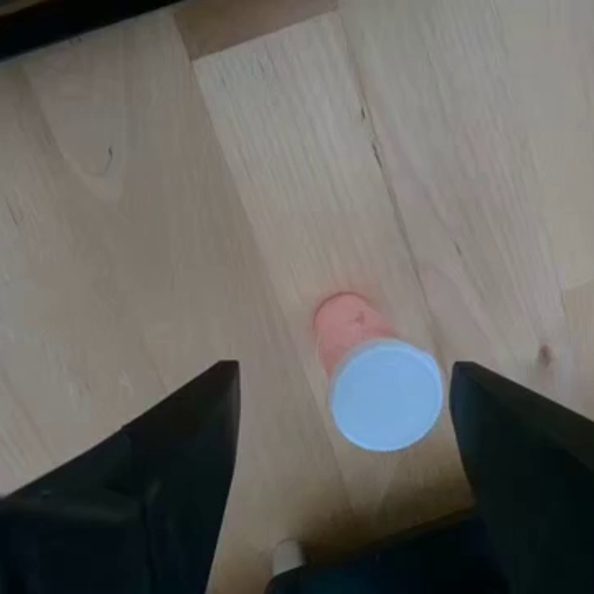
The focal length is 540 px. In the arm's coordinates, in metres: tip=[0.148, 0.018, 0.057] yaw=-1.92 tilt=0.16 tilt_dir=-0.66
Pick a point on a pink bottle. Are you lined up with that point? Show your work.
Pink bottle: at (377, 383)
Going straight down, the gripper lands at: (344, 359)
Error right in the picture ≈ 0.007 m
Error up in the picture ≈ -0.006 m
Picture right, in the arm's axes = (cos(yaw), sin(yaw)) = (cos(-1.92), sin(-1.92)) = (-0.342, -0.940)
Picture up, in the arm's axes = (-sin(yaw), cos(yaw)) = (0.940, -0.342)
Move = error right × picture right + error up × picture up = 0.007 × (-0.342, -0.940) + (-0.006) × (0.940, -0.342) = (-0.008, -0.005) m
New position = tip + move = (0.148, 0.018) + (-0.008, -0.005) = (0.140, 0.013) m
Length of the move = √((-0.008)² + (-0.005)²) = 0.009 m
Lined up (within 0.02 m)? 0.009 < 0.02, so yes
